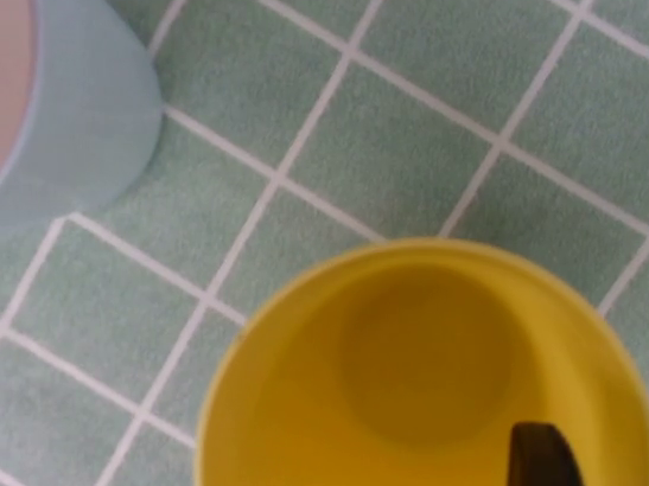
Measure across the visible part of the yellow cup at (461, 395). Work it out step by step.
Real span: about 7.6 cm
Endpoints: (209, 395), (647, 395)
Span in pixels = 647 - 209 = 438 px
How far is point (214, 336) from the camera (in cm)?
21.5
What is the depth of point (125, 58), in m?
0.170
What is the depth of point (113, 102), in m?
0.163
